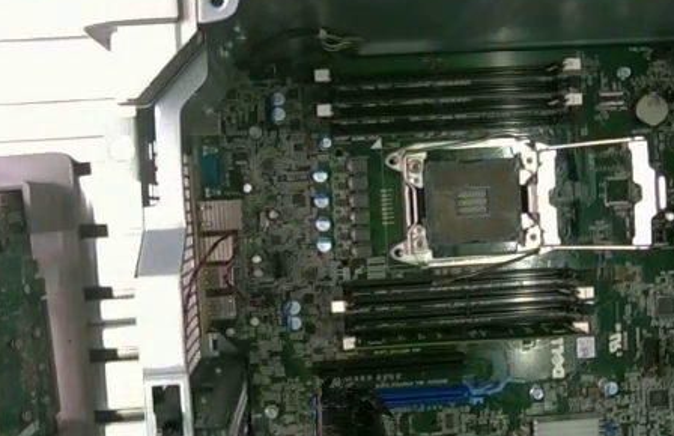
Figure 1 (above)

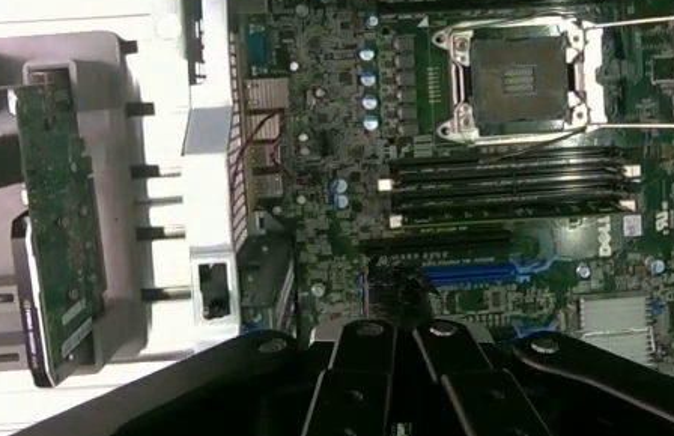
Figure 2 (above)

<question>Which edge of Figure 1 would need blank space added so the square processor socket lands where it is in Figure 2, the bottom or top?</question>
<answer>Bottom.</answer>
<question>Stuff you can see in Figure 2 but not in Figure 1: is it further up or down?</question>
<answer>Down.</answer>
